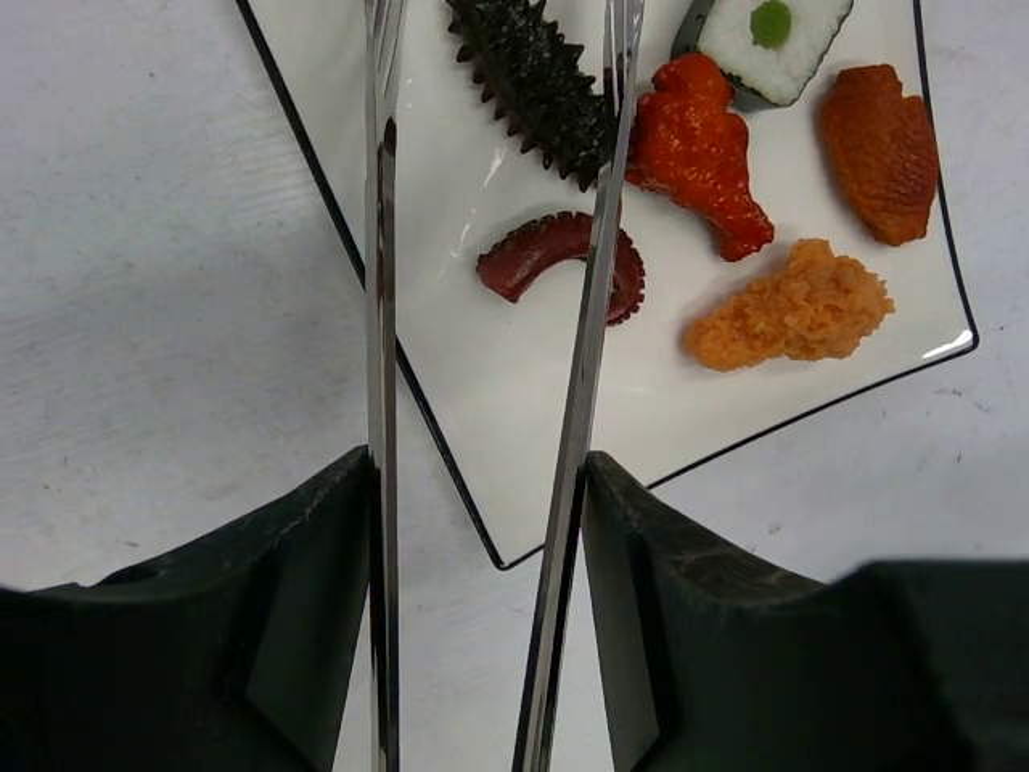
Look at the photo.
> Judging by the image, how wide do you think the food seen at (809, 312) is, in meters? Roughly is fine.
0.04m
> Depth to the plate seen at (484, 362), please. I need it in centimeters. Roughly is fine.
23cm
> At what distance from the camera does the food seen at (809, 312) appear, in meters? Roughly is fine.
0.21m
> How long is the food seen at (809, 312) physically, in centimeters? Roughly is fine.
6cm
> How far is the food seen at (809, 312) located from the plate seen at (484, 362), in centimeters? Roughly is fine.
11cm
